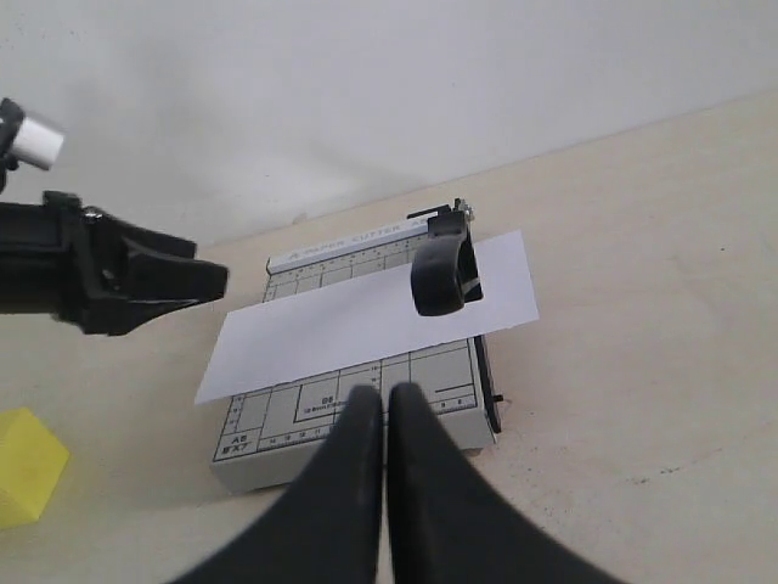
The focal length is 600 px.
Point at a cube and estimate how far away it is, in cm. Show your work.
Position in the image: (33, 456)
Edge pixels: (34, 416), (34, 521)
Apparent span = 521 - 416 = 105 px
Actual span ~ 7.5 cm
Distance = focal length * actual span / apparent span = 600 * 7.5 / 105 = 42.9 cm
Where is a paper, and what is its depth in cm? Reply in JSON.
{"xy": [355, 321], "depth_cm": 44.6}
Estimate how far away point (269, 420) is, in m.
0.390
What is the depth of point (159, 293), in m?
0.336
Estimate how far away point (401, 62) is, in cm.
58.2
